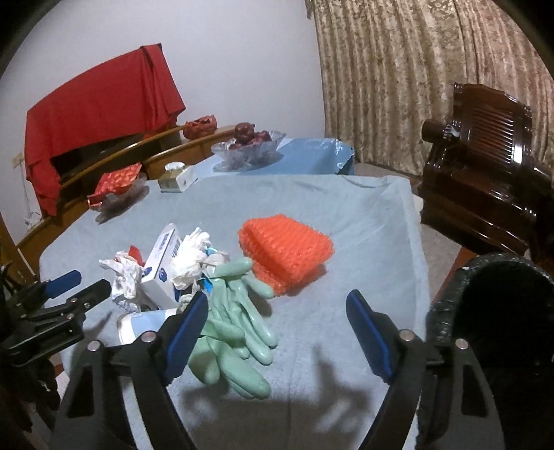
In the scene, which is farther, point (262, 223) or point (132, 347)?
point (262, 223)

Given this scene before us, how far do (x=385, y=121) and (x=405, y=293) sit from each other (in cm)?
214.8

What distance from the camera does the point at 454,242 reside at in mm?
914

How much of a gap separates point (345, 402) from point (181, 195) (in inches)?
24.35

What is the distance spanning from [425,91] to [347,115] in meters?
0.964

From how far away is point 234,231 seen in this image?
0.371m

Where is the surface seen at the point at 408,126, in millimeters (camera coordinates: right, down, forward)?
(1234, -1040, 1536)

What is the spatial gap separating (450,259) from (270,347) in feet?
3.637

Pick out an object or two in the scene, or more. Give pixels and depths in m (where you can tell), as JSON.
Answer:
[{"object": "orange foam net", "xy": [287, 252]}, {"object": "black-lined trash bin", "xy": [491, 332]}, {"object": "white box", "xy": [159, 266], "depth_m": 0.222}, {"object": "dark wooden armchair", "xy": [484, 166]}]

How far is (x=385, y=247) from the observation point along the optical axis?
0.265 metres

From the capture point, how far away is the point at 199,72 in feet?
4.276

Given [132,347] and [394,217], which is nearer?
[132,347]

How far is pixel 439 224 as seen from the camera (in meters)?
1.062

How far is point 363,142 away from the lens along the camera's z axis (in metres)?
2.031

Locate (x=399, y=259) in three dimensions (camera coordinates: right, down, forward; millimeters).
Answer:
(150, 29, 232)

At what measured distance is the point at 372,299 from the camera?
0.688ft

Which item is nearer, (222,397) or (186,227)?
(222,397)

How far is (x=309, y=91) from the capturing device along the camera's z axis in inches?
78.75
